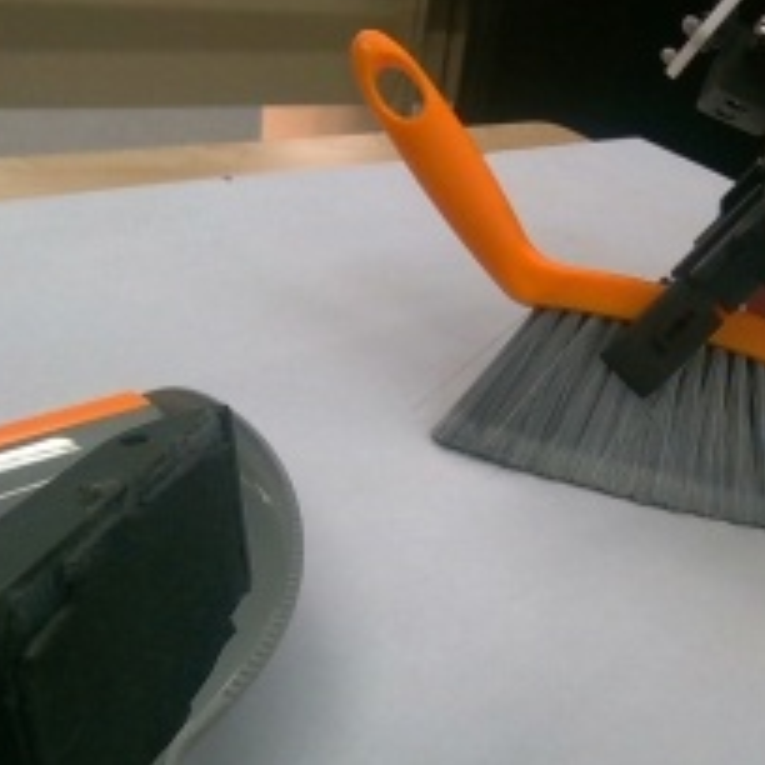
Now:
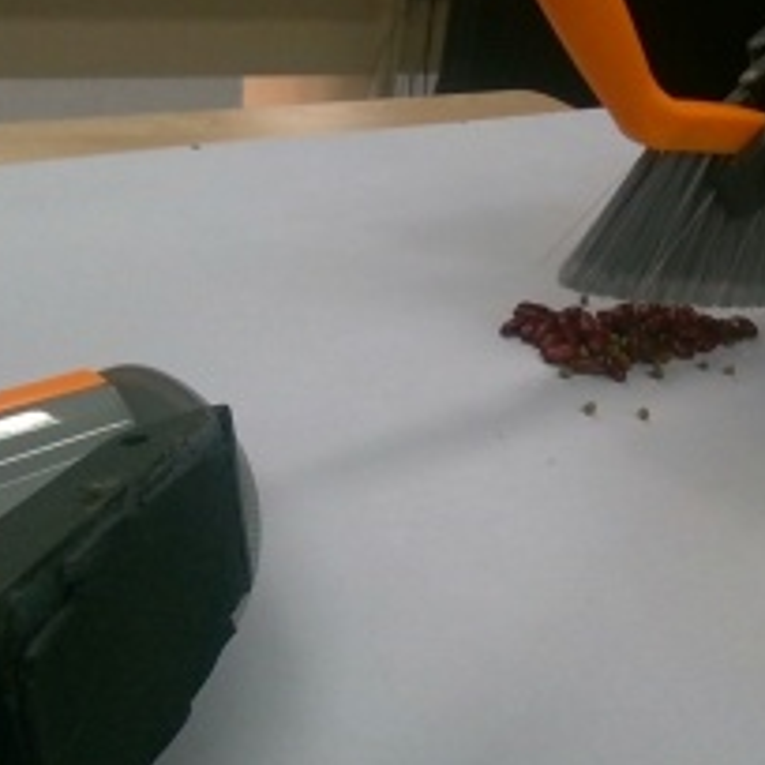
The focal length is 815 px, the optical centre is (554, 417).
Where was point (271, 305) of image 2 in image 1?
[302, 331]
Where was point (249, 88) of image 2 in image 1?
[268, 118]
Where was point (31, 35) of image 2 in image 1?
[60, 67]
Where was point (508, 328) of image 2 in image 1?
hidden
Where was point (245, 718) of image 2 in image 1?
[285, 722]
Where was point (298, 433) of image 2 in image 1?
[329, 453]
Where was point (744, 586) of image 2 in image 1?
[757, 604]
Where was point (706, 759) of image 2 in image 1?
out of view
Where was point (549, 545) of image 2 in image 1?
[569, 563]
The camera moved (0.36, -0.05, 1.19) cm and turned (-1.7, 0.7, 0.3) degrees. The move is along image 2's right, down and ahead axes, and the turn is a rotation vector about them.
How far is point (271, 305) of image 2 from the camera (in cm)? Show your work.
Same point in image 1: (302, 331)
Lens distortion: small
Corrected for the turn = (302, 331) rotated by (1.7, -0.7, -0.3) degrees = (290, 307)
Parallax in x = 290 - 271 = 19 px
Pixels from centre = 290 - 554 = -264 px
Depth = (focal length × move right - pixels from centre × move ahead) / parallax = (815 × 0.36 - (-264) × 1.19) / 19 = (293.4 - (-314.16)) / 19 = 607.56 / 19 = 32.0 cm
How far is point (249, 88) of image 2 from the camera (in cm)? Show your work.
Same point in image 1: (268, 118)
Lens distortion: small
Corrected for the turn = (268, 118) rotated by (1.7, -0.7, -0.3) degrees = (252, 90)
Parallax in x = 252 - 249 = 3 px, too small to triangulate
Depth ≈ 167.4 cm
